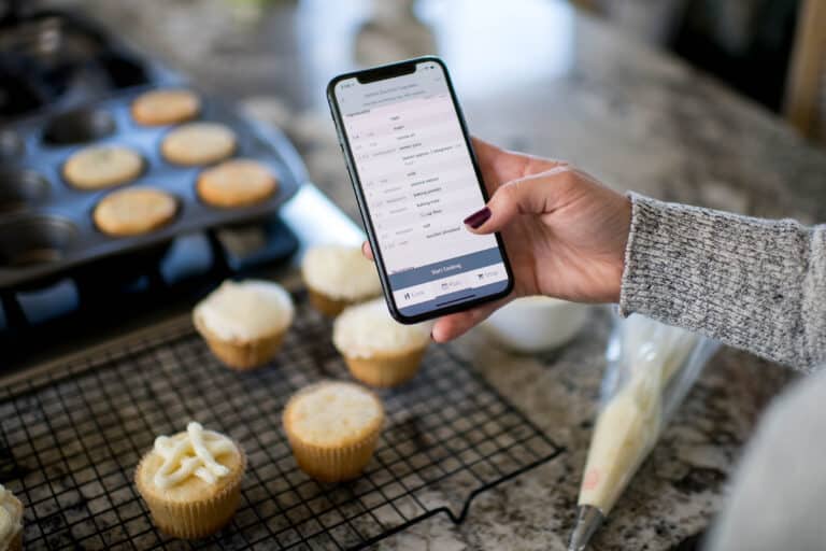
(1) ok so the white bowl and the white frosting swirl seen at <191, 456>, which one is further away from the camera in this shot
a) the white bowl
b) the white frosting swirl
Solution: a
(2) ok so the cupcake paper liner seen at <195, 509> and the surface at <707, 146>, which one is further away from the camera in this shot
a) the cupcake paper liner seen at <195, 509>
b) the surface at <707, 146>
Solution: b
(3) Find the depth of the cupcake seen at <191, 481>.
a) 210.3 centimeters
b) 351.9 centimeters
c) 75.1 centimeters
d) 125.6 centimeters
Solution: c
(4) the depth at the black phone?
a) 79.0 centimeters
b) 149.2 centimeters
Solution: a
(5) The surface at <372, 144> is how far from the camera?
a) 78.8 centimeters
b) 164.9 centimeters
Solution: a
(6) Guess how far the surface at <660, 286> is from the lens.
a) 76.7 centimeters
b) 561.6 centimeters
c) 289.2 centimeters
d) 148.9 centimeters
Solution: a
